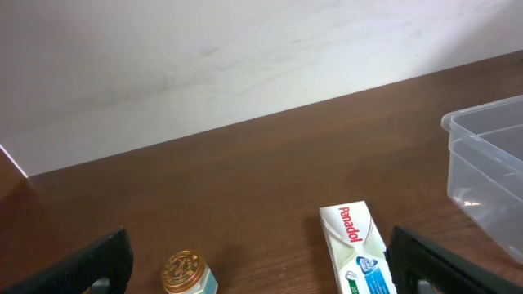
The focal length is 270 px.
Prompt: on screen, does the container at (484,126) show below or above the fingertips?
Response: Above.

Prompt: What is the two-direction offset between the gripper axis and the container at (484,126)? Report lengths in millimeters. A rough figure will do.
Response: Right: 234 millimeters / down: 30 millimeters.

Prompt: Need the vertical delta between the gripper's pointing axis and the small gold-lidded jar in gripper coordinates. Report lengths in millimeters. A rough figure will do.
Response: Down: 131 millimeters.

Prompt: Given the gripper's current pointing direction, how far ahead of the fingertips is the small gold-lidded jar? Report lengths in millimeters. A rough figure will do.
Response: 86 millimeters.

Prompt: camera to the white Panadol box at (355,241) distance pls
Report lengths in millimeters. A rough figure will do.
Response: 250 millimeters.

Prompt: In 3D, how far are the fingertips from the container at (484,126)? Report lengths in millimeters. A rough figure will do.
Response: 302 millimeters.

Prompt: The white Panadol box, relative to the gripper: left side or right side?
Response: Right.

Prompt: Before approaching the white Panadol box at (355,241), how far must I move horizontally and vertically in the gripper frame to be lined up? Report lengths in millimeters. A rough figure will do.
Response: Right: 88 millimeters / down: 117 millimeters.

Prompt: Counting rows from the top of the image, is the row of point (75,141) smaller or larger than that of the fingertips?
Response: Smaller.

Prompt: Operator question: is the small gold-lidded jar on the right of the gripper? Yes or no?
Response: No.

